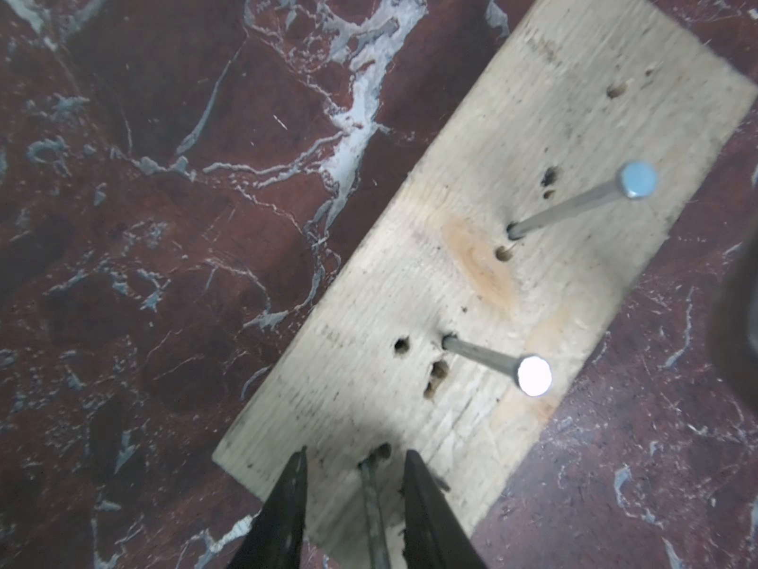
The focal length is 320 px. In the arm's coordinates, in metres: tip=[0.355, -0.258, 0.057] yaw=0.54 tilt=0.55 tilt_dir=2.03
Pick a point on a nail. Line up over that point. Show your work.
Nail: pixel (635, 182)
Where the gripper would land: (354, 458)
Gap right in the picture ≈ 0.051 m
Gap up in the picture ≈ 0.064 m
Picture right, in the arm's axes = (cos(yaw), sin(yaw)) = (cos(0.54), sin(0.54)) = (0.858, 0.514)
Picture up, in the arm's axes = (-sin(yaw), cos(yaw)) = (-0.514, 0.858)
Move = gap right × picture right + gap up × picture up = 0.051 × (0.858, 0.514) + 0.064 × (-0.514, 0.858) = (0.011, 0.081) m
Goal = tip + move = (0.355, -0.258) + (0.011, 0.081) = (0.366, -0.177) m
Distance to move = √(0.011² + 0.081²) = 0.082 m
Lined up before the move (within 0.02 m)? 0.082 ≥ 0.02, so no
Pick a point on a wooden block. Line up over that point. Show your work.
Wooden block: pixel (600, 87)
Where the gripper would land: (354, 458)
Gap right in the picture ≈ 0.084 m
Gap up in the picture ≈ 0.112 m
Picture right, in the arm's axes = (cos(yaw), sin(yaw)) = (cos(0.54), sin(0.54)) = (0.858, 0.514)
Picture up, in the arm's axes = (-sin(yaw), cos(yaw)) = (-0.514, 0.858)
Move = gap right × picture right + gap up × picture up = 0.084 × (0.858, 0.514) + 0.112 × (-0.514, 0.858) = (0.015, 0.139) m
Goal = tip + move = (0.355, -0.258) + (0.015, 0.139) = (0.370, -0.119) m
Distance to move = √(0.015² + 0.139²) = 0.140 m
Lined up before the move (within 0.02 m)? 0.140 ≥ 0.02, so no
